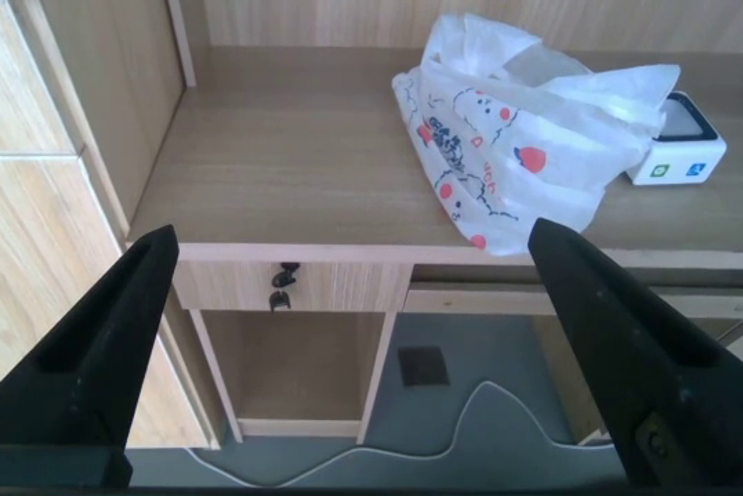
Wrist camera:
width of the bag at (532, 129)?
[A] 42.9 centimetres
[B] 23.7 centimetres
[B]
